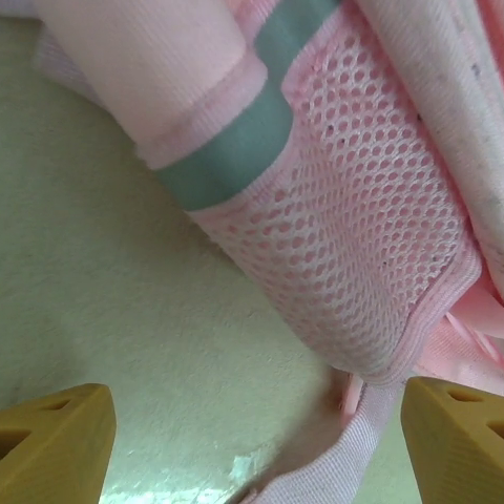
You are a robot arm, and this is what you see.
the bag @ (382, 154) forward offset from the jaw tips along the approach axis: 0.015 metres
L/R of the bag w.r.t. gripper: right
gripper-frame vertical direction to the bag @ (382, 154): up
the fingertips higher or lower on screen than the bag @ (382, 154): lower
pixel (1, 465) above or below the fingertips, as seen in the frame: below
